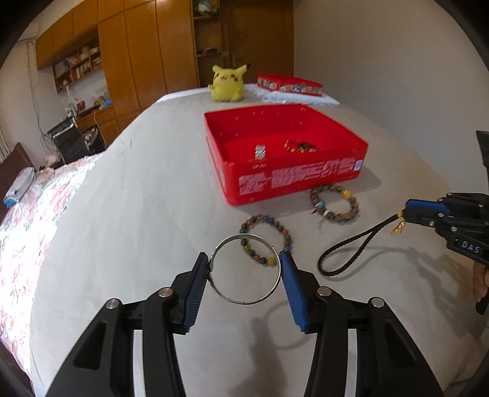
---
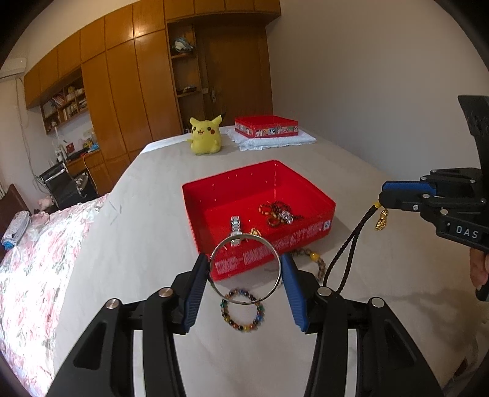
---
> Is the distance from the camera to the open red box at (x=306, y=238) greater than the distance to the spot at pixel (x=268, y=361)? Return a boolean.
true
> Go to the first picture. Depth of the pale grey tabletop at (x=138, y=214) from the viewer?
25 centimetres
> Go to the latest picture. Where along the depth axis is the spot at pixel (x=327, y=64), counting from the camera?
112 centimetres
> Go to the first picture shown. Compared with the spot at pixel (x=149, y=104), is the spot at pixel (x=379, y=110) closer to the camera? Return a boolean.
true
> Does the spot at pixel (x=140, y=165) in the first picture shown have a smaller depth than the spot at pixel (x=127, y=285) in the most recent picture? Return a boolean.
false
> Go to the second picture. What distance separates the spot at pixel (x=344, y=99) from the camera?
113 centimetres
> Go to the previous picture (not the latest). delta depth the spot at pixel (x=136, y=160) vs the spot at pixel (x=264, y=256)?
16 centimetres
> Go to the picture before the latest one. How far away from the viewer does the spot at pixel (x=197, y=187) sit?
28 centimetres
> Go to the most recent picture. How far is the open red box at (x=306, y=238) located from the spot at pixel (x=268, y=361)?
21 centimetres
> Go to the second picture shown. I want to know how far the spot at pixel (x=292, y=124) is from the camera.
79 centimetres
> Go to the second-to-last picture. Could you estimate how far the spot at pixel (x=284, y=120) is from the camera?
42 centimetres
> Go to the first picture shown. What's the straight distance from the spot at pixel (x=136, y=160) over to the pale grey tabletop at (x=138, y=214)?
18 centimetres
